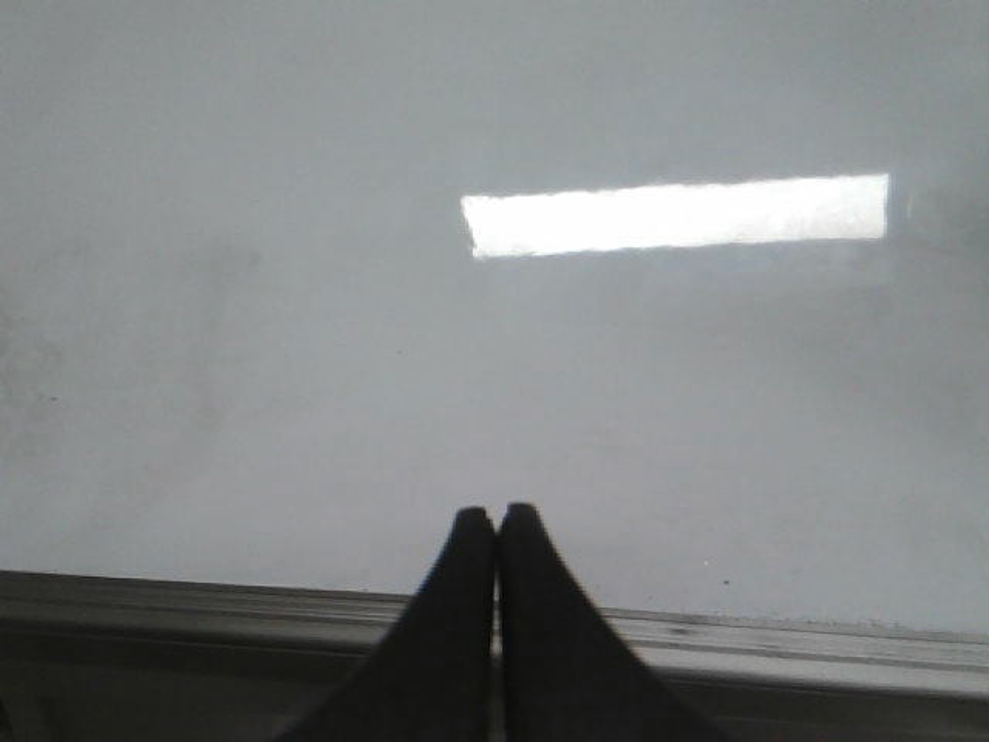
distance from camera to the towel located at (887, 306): not found
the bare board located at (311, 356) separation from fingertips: 8.1 inches
